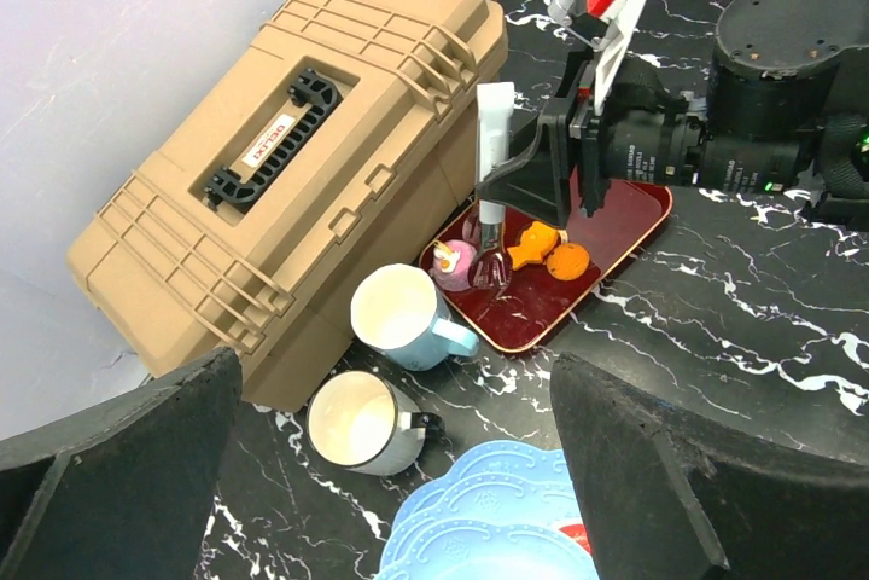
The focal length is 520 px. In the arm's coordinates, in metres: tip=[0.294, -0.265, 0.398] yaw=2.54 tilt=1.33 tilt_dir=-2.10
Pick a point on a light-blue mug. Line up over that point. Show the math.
Light-blue mug: pixel (402, 323)
Where the gripper would land: (528, 482)
Offset right in the picture ≈ -0.086 m
Offset up in the picture ≈ 0.128 m
Picture right, in the arm's axes = (cos(yaw), sin(yaw)) = (cos(2.54), sin(2.54)) = (-0.824, 0.566)
Picture up, in the arm's axes = (-sin(yaw), cos(yaw)) = (-0.566, -0.824)
Move = offset right × picture right + offset up × picture up = -0.086 × (-0.824, 0.566) + 0.128 × (-0.566, -0.824) = (-0.002, -0.154) m
Target = tip + move = (0.294, -0.265) + (-0.002, -0.154) = (0.292, -0.419) m
Length of the move = √((-0.002)² + (-0.154)²) = 0.154 m
Lined up before moving (within 0.02 m)? 0.154 ≥ 0.02, so no
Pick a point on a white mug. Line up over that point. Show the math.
White mug: pixel (371, 428)
Where the gripper would land: (528, 482)
Offset right in the picture ≈ -0.122 m
Offset up in the picture ≈ 0.041 m
Picture right, in the arm's axes = (cos(yaw), sin(yaw)) = (cos(2.54), sin(2.54)) = (-0.824, 0.566)
Picture up, in the arm's axes = (-sin(yaw), cos(yaw)) = (-0.566, -0.824)
Move = offset right × picture right + offset up × picture up = -0.122 × (-0.824, 0.566) + 0.041 × (-0.566, -0.824) = (0.077, -0.103) m
Target = tip + move = (0.294, -0.265) + (0.077, -0.103) = (0.371, -0.368) m
Length of the move = √(0.077² + (-0.103)²) = 0.129 m
Lined up before moving (within 0.02 m)? 0.129 ≥ 0.02, so no
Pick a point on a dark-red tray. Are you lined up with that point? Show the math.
Dark-red tray: pixel (512, 319)
Where the gripper would land: (528, 482)
Offset right in the picture ≈ 0.000 m
Offset up in the picture ≈ 0.159 m
Picture right, in the arm's axes = (cos(yaw), sin(yaw)) = (cos(2.54), sin(2.54)) = (-0.824, 0.566)
Picture up, in the arm's axes = (-sin(yaw), cos(yaw)) = (-0.566, -0.824)
Move = offset right × picture right + offset up × picture up = 0.000 × (-0.824, 0.566) + 0.159 × (-0.566, -0.824) = (-0.090, -0.131) m
Target = tip + move = (0.294, -0.265) + (-0.090, -0.131) = (0.204, -0.396) m
Length of the move = √((-0.090)² + (-0.131)²) = 0.159 m
Lined up (within 0.02 m)? 0.159 ≥ 0.02, so no
